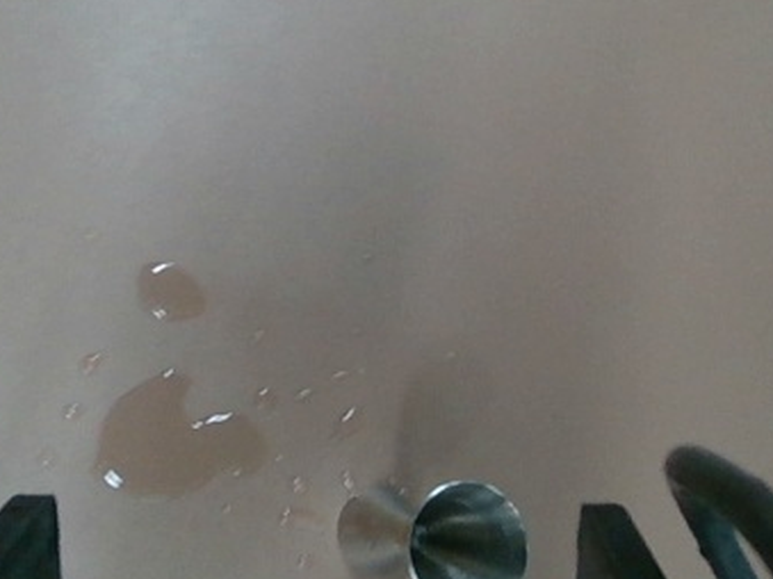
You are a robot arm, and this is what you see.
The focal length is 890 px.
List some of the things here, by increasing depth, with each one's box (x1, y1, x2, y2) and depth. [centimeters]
1. water puddle: [96, 369, 267, 497]; 41.2 cm
2. water puddle: [278, 506, 326, 533]; 42.3 cm
3. water puddle: [137, 262, 208, 321]; 43.5 cm

